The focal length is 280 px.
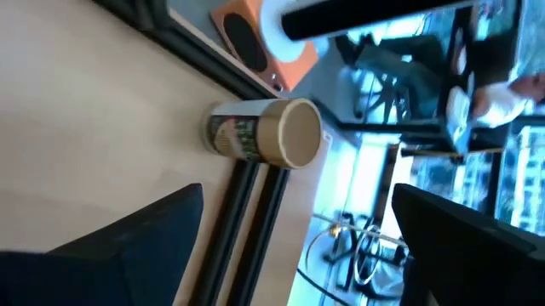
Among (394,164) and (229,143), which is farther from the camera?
(394,164)

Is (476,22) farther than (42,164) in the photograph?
Yes

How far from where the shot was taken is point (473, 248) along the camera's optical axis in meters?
0.072

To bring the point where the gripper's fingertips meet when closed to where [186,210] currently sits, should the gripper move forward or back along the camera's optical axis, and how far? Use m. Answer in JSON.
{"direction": "back", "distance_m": 0.018}

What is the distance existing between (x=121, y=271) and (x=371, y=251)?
2.756 metres

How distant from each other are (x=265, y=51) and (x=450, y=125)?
101.4cm

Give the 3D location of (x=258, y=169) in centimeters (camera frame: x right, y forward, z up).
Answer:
(-1.4, 32.9, -1.9)

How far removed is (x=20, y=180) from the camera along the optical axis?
0.190 metres

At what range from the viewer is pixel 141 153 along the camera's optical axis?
24.6 centimetres

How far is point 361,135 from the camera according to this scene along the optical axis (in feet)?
7.961

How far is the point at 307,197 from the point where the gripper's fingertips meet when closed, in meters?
0.329

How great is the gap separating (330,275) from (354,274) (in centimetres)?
26.1

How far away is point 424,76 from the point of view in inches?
73.41

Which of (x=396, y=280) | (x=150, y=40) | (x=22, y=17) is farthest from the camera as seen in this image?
(x=396, y=280)

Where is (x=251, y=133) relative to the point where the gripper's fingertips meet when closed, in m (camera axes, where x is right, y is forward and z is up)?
(-0.026, 0.121, 0.035)

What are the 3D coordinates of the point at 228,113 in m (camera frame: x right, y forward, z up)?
(-0.039, 0.258, 0.037)

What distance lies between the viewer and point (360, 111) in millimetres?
2351

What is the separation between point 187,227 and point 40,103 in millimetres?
178

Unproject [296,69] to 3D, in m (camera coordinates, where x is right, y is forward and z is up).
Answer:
(0.123, 1.307, 0.395)

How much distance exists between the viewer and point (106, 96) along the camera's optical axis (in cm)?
22.2

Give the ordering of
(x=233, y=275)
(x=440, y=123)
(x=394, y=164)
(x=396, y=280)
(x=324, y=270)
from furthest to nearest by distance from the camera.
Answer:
(x=394, y=164) > (x=396, y=280) > (x=324, y=270) > (x=440, y=123) > (x=233, y=275)

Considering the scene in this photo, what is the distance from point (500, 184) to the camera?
2.300 meters

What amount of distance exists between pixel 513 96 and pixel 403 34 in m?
0.895

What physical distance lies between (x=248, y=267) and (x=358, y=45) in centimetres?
203.2

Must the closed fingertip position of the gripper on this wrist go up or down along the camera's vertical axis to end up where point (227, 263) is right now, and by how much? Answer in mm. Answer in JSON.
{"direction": "down", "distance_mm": 103}

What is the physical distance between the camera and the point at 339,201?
2.322 meters

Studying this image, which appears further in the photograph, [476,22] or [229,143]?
[476,22]
